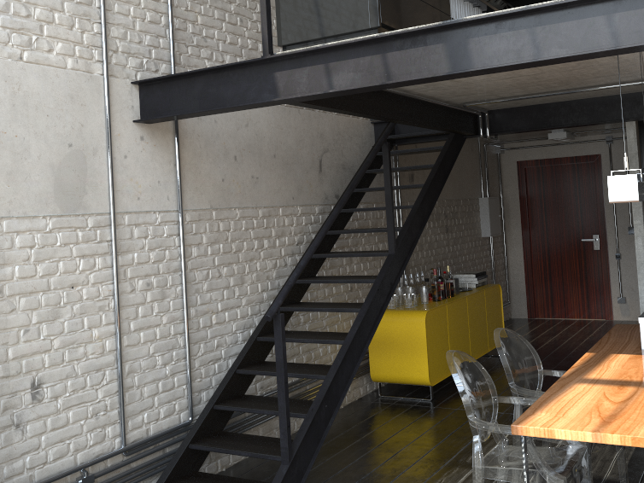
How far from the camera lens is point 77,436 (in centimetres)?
404

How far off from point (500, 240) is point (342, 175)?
15.0 feet

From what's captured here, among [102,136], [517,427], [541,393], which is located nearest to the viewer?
[517,427]

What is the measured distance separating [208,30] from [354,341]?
7.57 feet

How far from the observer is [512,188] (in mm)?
10749

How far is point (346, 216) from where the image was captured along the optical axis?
20.4 feet

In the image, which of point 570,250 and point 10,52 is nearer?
point 10,52

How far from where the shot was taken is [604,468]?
15.6 ft

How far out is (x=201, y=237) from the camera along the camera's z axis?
4.96 metres

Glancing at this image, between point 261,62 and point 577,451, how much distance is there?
97.9 inches

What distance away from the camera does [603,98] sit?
244 inches

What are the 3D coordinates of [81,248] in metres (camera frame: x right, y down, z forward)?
(-1.29, 0.04, 4.07)

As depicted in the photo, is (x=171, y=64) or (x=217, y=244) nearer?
(x=171, y=64)

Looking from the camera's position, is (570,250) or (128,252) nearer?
(128,252)

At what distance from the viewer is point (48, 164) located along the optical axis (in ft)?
12.7

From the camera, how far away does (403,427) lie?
5.86 metres

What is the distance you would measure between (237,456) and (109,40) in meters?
2.85

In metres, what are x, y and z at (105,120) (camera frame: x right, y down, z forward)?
(-1.23, -0.68, 4.22)

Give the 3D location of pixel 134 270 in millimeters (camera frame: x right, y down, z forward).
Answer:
(-1091, 170, 4411)

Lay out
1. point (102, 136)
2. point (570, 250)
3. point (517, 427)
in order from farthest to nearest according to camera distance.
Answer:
point (570, 250) → point (102, 136) → point (517, 427)

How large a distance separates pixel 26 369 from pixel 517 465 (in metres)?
2.38

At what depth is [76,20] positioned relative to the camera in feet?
13.3

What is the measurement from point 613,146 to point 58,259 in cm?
817
